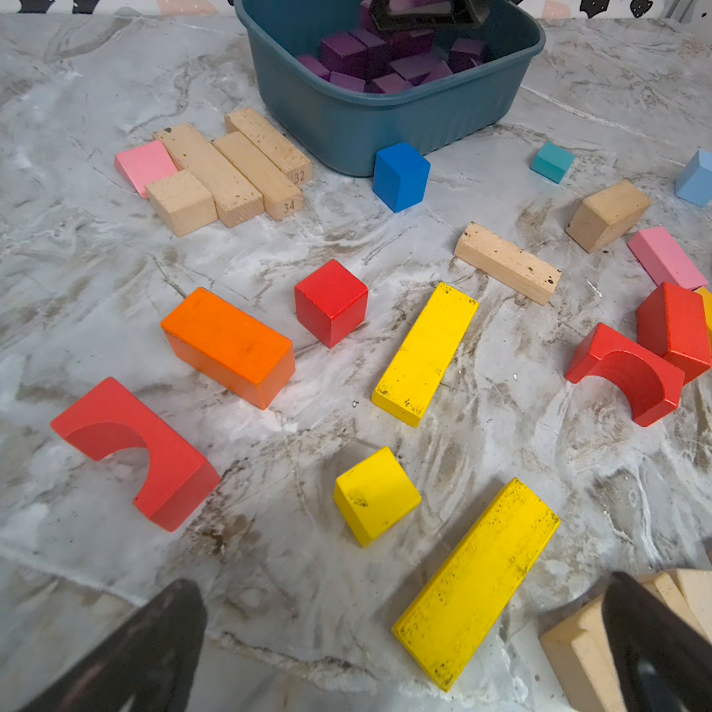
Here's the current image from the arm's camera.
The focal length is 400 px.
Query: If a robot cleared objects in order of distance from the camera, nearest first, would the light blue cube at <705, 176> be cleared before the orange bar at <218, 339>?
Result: no
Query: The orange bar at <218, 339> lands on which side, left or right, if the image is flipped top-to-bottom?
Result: left
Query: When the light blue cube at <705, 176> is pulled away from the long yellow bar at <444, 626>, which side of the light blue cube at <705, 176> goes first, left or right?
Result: right
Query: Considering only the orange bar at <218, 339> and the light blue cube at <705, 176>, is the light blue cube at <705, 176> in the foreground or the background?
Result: the background
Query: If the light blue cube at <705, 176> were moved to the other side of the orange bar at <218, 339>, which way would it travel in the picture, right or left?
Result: left
